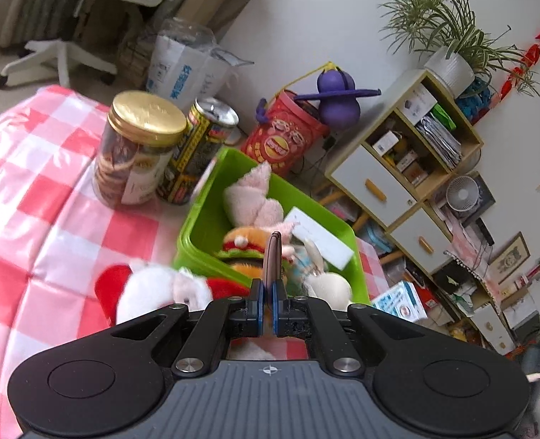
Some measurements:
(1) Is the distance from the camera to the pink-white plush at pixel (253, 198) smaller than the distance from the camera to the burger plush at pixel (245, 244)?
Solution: no
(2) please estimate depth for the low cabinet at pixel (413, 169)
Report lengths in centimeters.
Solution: 107.7
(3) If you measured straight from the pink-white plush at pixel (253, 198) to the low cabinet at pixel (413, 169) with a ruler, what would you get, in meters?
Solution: 1.027
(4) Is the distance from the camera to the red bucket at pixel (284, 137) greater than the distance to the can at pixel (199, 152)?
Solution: yes
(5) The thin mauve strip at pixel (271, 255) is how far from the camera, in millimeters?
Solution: 144
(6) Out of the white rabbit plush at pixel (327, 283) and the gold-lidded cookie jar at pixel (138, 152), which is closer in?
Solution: gold-lidded cookie jar
